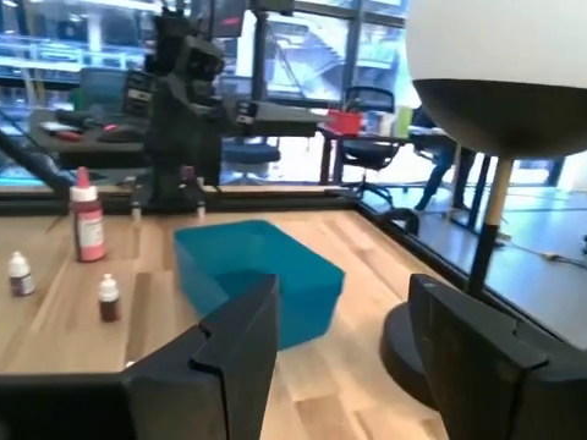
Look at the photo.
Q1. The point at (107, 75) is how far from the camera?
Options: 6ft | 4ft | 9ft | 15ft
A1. 9ft

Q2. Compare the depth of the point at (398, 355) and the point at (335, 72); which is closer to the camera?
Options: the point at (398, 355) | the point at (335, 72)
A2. the point at (398, 355)

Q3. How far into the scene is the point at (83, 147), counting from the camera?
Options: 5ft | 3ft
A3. 3ft

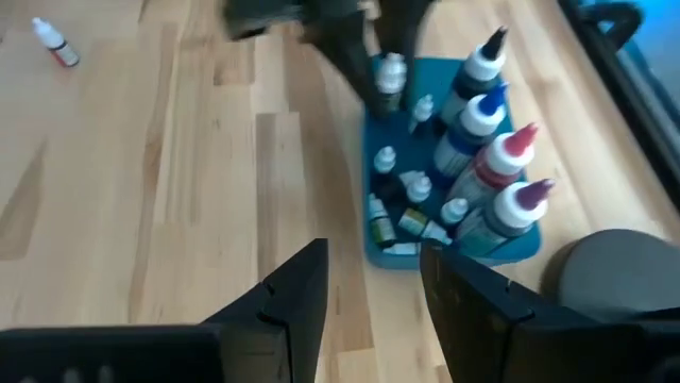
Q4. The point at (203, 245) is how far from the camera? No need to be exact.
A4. 1ft.

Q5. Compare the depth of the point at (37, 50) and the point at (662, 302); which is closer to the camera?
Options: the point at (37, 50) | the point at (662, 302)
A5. the point at (662, 302)

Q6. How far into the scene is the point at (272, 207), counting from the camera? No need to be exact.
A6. 1ft.

